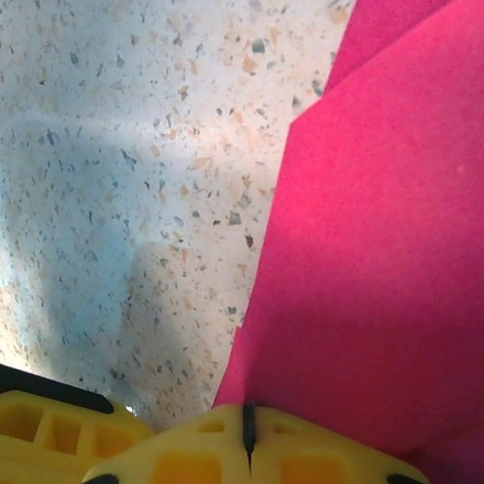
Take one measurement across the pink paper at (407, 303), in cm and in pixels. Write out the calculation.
Real span ≈ 6.3 cm
Edges: (407, 33), (407, 455)
Span in pixels = 455 − 33 = 422 px
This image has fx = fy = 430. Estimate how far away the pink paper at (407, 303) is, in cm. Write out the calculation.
Depth = focal length × real span / span in pixels = 430 × 6.3 / 422 = 6.4 cm
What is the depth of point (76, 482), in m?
0.094
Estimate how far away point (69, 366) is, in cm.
15.3
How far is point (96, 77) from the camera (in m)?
0.109
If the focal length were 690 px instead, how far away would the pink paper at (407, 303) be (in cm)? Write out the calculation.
Depth = focal length × real span / span in pixels = 690 × 6.3 / 422 = 10.3 cm
